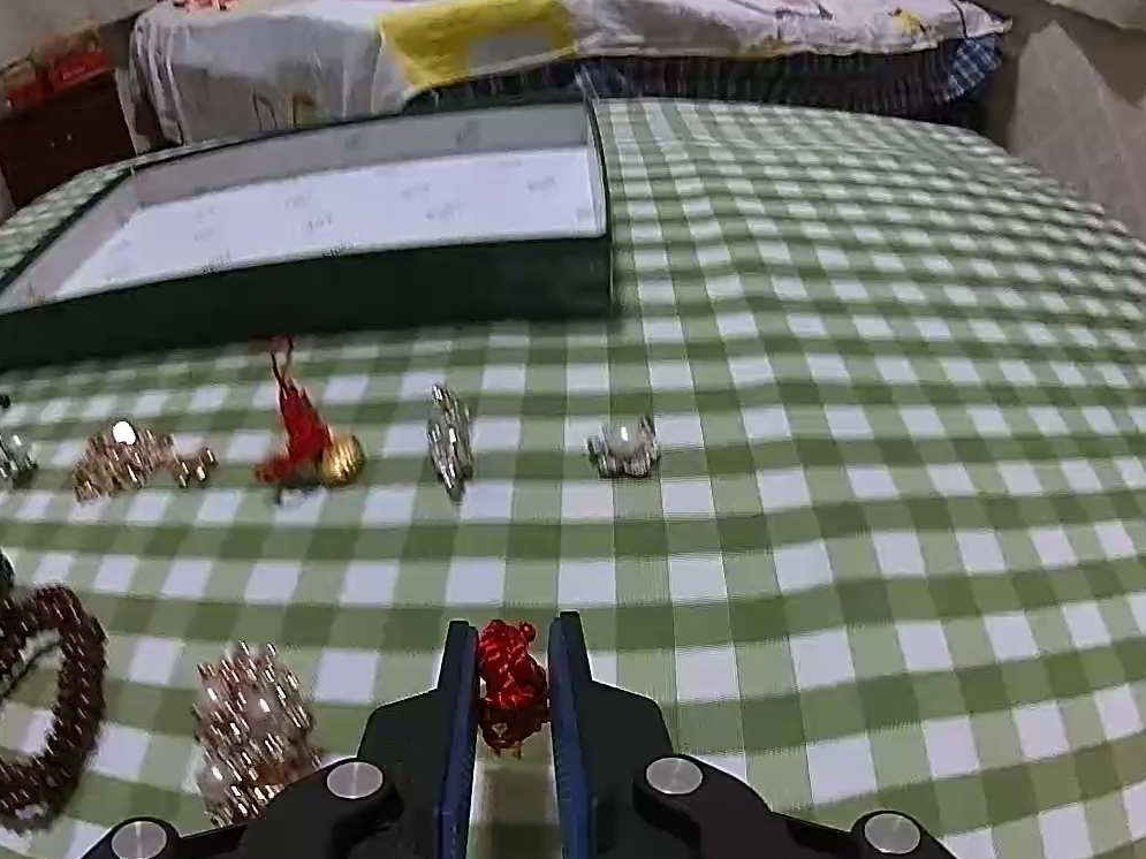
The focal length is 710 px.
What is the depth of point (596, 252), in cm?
24.7
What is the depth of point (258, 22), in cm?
82.4
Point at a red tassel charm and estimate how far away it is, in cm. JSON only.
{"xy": [515, 691], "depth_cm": 11.9}
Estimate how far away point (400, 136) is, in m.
0.41
